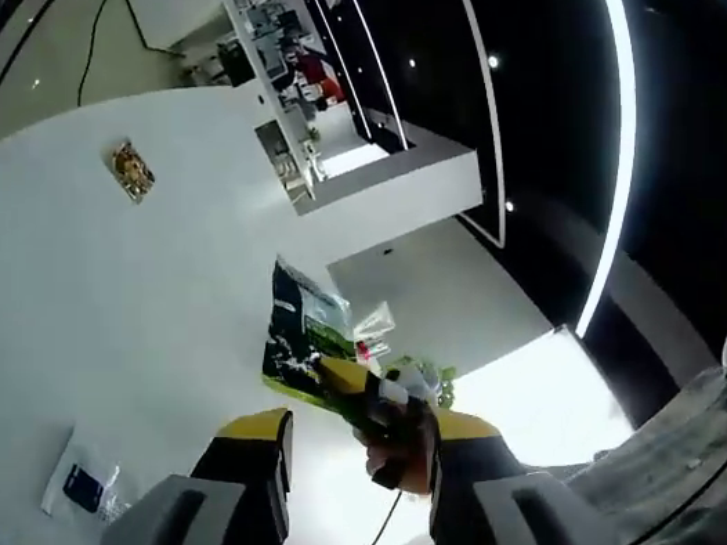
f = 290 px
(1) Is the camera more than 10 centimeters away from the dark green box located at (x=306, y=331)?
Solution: Yep
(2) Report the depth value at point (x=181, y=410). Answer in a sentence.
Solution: The estimated depth of point (x=181, y=410) from the camera is 18.1 centimeters.
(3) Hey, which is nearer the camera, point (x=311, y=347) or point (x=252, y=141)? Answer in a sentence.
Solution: Between point (x=252, y=141) and point (x=311, y=347), the nearer to the camera turns out to be point (x=311, y=347).
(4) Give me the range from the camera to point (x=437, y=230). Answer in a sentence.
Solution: Relative to the camera, point (x=437, y=230) sits at a depth of 396.1 centimeters.
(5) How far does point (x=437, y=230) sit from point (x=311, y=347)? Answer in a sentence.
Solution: Taking depth into account, point (x=311, y=347) and point (x=437, y=230) are 391.8 centimeters apart.
